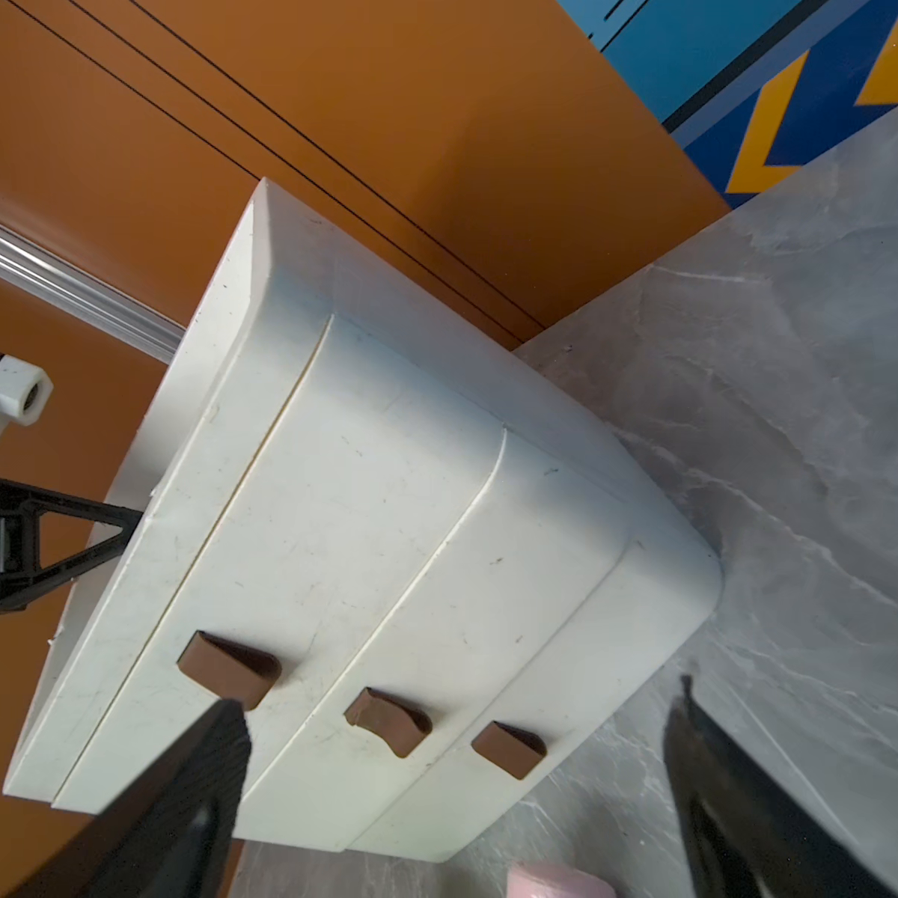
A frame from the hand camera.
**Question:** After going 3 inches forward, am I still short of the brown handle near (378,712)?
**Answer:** yes

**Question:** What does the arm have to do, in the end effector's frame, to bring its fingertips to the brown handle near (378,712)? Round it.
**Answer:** left 0.03 meters, down 0.12 meters, forward 0.09 meters

